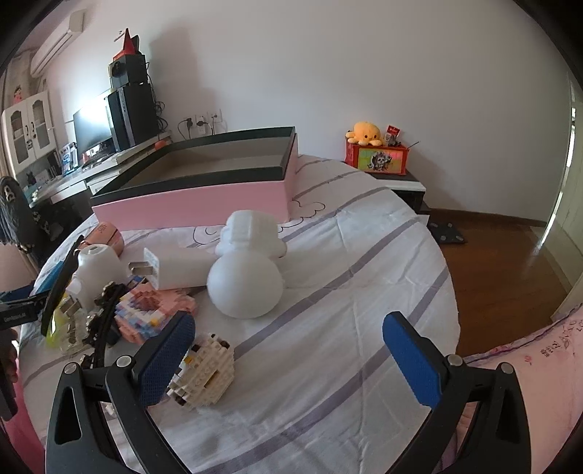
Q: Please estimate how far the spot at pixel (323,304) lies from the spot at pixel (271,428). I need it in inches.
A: around 3.3in
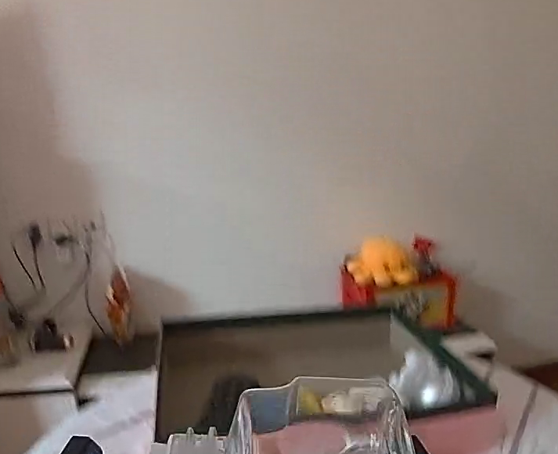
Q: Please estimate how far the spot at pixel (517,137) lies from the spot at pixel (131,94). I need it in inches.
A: around 52.7in
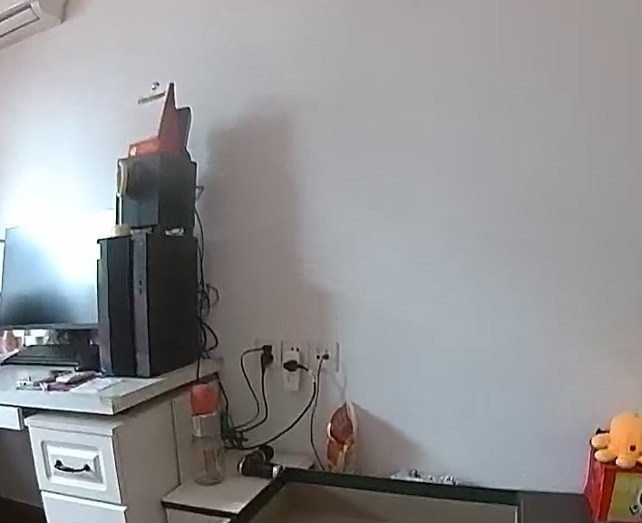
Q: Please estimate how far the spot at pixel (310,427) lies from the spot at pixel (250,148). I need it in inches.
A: around 33.2in
